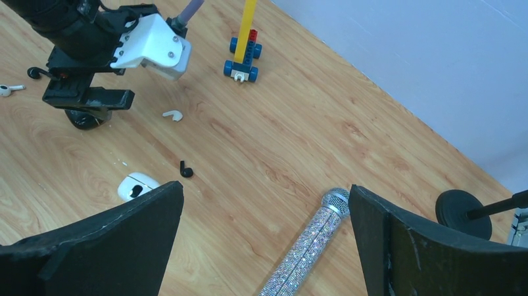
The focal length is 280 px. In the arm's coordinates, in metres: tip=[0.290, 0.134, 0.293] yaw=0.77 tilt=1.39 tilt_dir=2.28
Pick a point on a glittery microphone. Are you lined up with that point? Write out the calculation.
Glittery microphone: pixel (275, 295)
Spot straight below the gripper: (217, 264)
Error right in the picture ≈ 0.073 m
Error up in the picture ≈ -0.041 m
Picture right, in the arm's axes = (cos(yaw), sin(yaw)) = (cos(0.77), sin(0.77)) = (0.718, 0.696)
Picture up, in the arm's axes = (-sin(yaw), cos(yaw)) = (-0.696, 0.718)
Move = error right × picture right + error up × picture up = 0.073 × (0.718, 0.696) + (-0.041) × (-0.696, 0.718) = (0.081, 0.021) m
Target = tip + move = (0.290, 0.134) + (0.081, 0.021) = (0.371, 0.155) m
Distance to move = √(0.081² + 0.021²) = 0.084 m
Lined up (within 0.02 m)? 0.084 ≥ 0.02, so no
